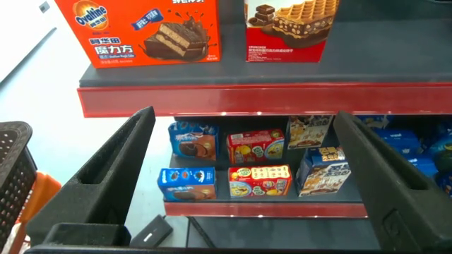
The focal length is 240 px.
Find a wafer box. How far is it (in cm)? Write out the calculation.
Pixel: (289, 24)
Endpoints: (246, 31), (330, 31)
Span in pixels = 330 − 246 = 84 px
Actual span ≈ 9.3 cm
Distance = focal length × actual span ÷ span in pixels = 240 × 9.3 ÷ 84 = 26.6 cm
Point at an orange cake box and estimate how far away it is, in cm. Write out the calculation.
Pixel: (134, 32)
Endpoints: (75, 33), (219, 33)
Span in pixels = 219 − 75 = 144 px
Actual span ≈ 17.1 cm
Distance = focal length × actual span ÷ span in pixels = 240 × 17.1 ÷ 144 = 28.5 cm
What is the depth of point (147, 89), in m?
0.289
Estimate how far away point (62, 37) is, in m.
1.902
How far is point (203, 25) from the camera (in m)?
0.265
